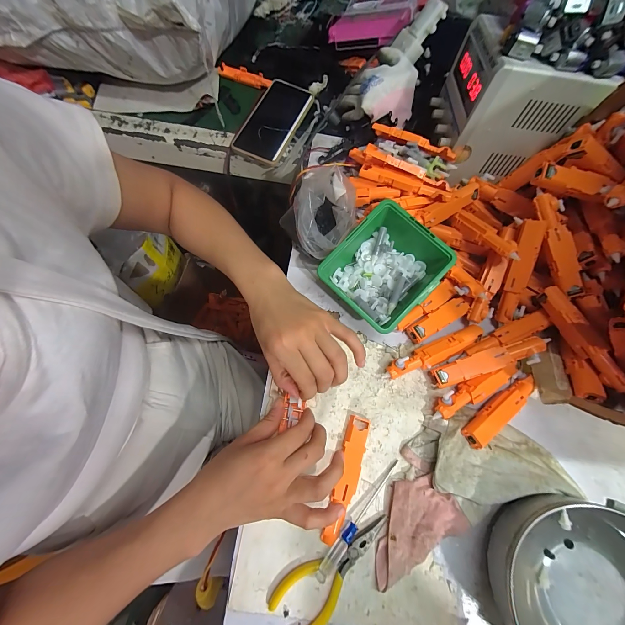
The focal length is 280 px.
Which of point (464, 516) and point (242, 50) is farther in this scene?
point (242, 50)

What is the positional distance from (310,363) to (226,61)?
1.945 ft

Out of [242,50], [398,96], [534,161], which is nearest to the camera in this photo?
[534,161]

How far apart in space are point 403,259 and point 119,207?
1.017 ft

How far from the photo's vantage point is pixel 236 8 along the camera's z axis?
507mm

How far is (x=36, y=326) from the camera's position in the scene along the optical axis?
19.2 cm

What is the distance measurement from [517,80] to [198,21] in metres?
0.382

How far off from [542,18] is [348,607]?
57.1 cm

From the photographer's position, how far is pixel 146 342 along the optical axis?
1.165 ft

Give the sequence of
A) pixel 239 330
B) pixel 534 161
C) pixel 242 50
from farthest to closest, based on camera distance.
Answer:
pixel 239 330
pixel 242 50
pixel 534 161

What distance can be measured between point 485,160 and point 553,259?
0.500 feet

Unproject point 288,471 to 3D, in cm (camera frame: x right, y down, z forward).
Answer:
(-2.1, 13.8, 24.3)

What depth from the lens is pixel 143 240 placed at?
0.712 metres

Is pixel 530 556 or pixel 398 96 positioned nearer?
pixel 530 556

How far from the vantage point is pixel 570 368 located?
309 mm

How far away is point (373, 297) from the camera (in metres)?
0.344

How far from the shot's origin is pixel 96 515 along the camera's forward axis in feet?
0.916

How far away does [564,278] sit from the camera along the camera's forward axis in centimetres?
31.1

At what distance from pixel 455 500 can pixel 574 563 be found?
0.103 metres

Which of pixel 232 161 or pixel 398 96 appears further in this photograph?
pixel 232 161

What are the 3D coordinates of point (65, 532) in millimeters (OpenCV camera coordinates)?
(-248, 220, 280)

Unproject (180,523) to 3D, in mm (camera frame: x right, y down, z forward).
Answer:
(-110, 175, 232)

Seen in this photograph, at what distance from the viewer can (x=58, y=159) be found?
215mm
